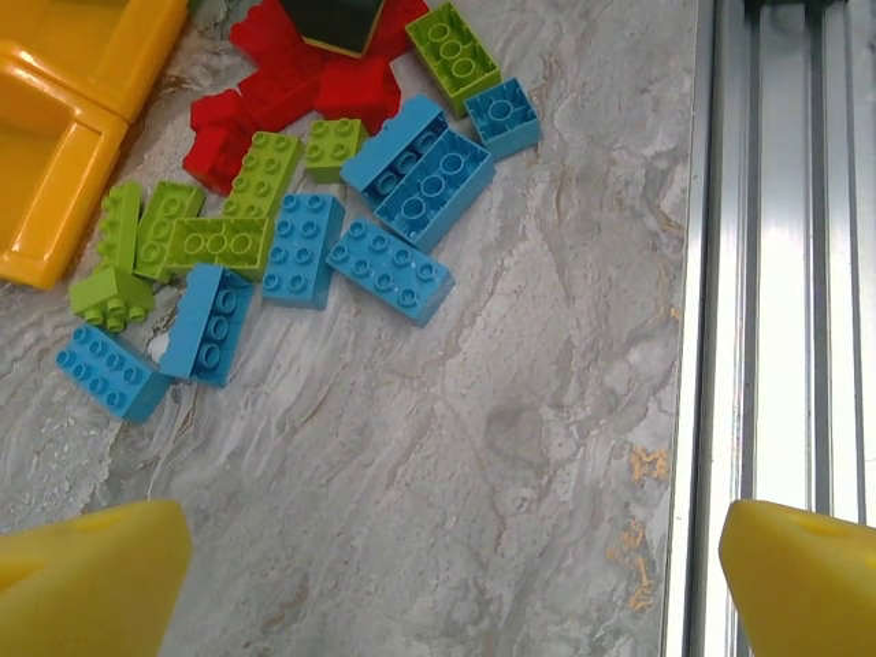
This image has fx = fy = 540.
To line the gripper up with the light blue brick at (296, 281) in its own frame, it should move 3.3 inches left and 1.2 inches down.
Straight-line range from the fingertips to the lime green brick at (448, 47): 11.7 inches.
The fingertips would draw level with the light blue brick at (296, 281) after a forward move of 8.1 inches.
